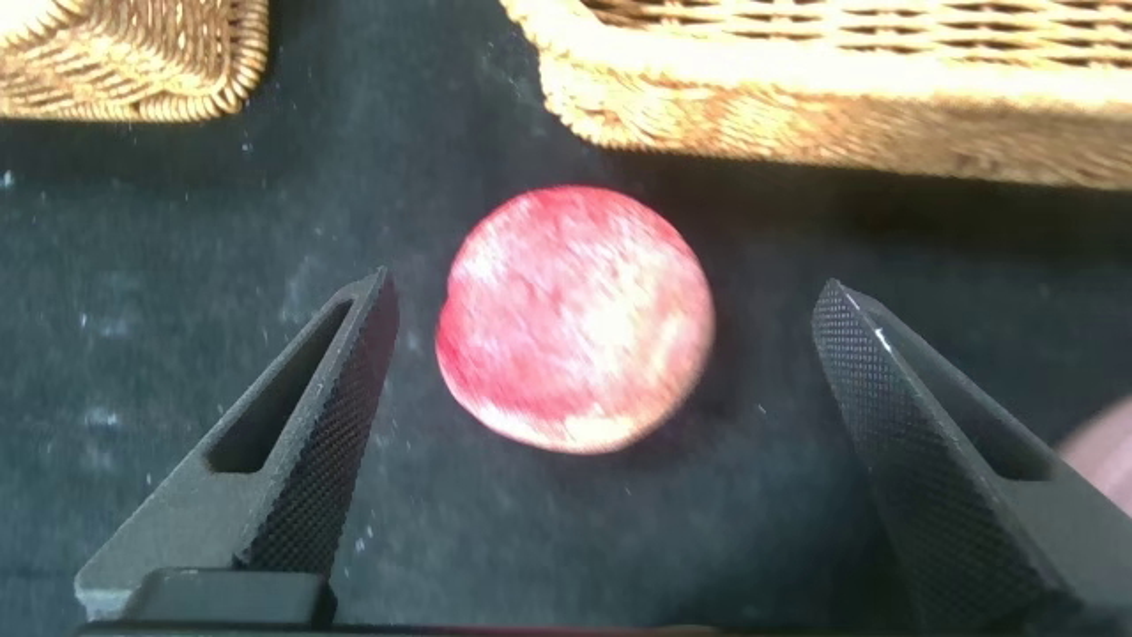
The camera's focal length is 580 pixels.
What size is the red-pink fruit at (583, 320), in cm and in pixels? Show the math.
Real size ≈ 6.1 cm
Edge pixels: (447, 287), (708, 352)
Size in the image = √((708 - 447)² + (352 - 287)²) = 269 px
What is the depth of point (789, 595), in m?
0.182
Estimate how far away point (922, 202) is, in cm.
17.0
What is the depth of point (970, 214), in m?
0.168
